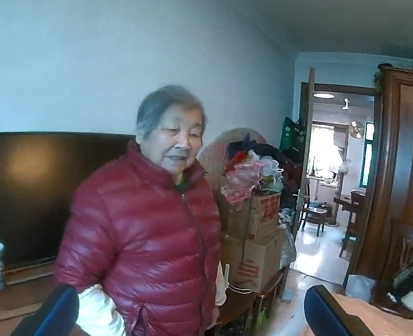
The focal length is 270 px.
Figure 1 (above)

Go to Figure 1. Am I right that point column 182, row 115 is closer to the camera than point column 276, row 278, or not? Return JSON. {"result": true}
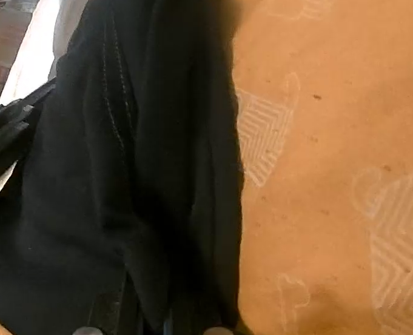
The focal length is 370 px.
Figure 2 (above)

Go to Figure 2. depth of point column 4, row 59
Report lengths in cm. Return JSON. {"result_cm": 165.6}
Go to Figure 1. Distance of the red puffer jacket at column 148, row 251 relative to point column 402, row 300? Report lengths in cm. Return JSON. {"result_cm": 179.7}
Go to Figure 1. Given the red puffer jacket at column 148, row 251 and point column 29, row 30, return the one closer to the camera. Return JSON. {"result": "red puffer jacket at column 148, row 251"}
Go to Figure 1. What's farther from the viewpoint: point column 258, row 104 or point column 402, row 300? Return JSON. {"result": "point column 258, row 104"}
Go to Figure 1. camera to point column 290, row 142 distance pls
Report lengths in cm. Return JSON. {"result_cm": 246.9}
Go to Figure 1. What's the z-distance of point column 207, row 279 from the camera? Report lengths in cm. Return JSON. {"result_cm": 67.0}
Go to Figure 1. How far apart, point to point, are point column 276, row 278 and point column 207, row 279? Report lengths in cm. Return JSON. {"result_cm": 122.2}
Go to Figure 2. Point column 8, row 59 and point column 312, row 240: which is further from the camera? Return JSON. {"result": "point column 8, row 59"}
